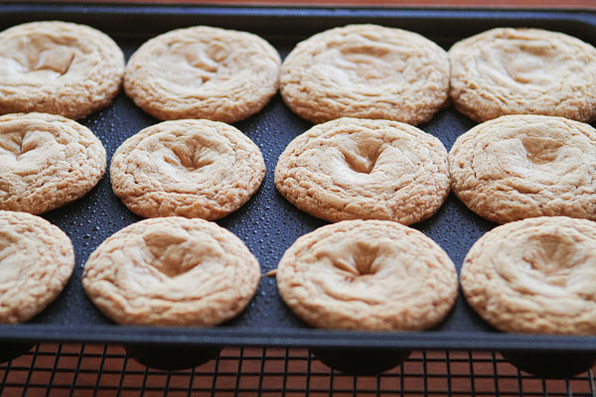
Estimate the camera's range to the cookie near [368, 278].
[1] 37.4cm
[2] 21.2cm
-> 1
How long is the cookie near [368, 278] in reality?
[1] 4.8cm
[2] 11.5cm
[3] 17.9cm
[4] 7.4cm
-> 4
